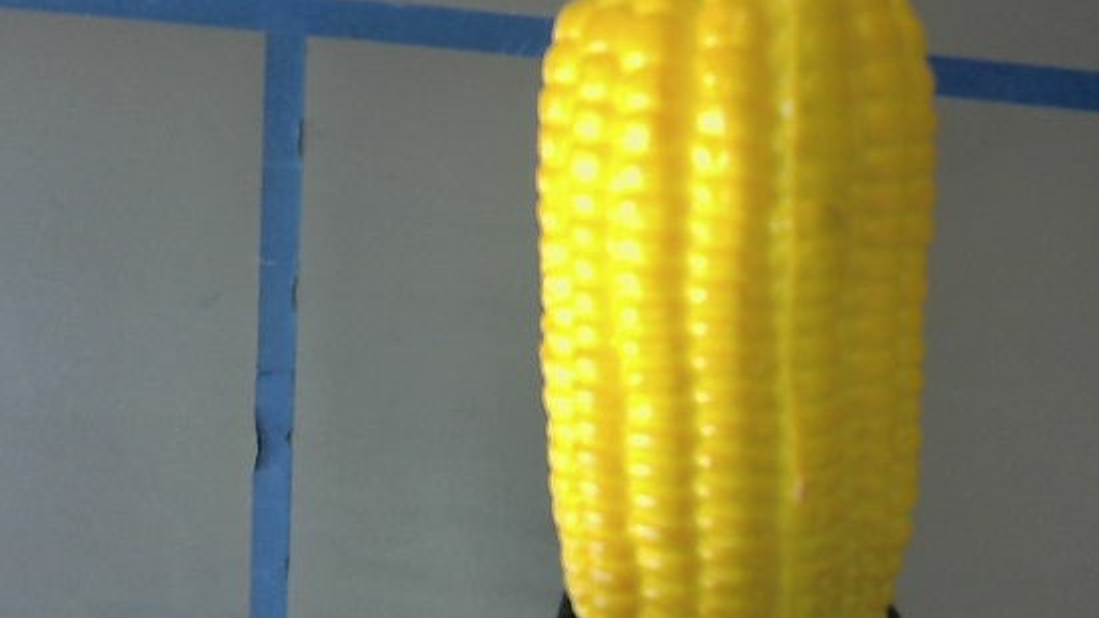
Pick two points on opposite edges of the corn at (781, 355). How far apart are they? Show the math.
Actual size ≈ 4.8 cm
Opposite edges: (540, 355), (924, 355)
Apparent size = 924 - 540 = 384 px
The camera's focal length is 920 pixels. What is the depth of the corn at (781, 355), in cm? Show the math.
Depth = focal length · actual size / apparent size = 920 · 4.8 / 384 = 11.5 cm
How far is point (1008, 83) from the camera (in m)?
0.226
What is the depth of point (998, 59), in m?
0.225
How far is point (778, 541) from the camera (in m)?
0.112
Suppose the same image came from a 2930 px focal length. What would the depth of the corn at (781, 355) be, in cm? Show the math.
Depth = focal length · actual size / apparent size = 2930 · 4.8 / 384 = 36.6 cm
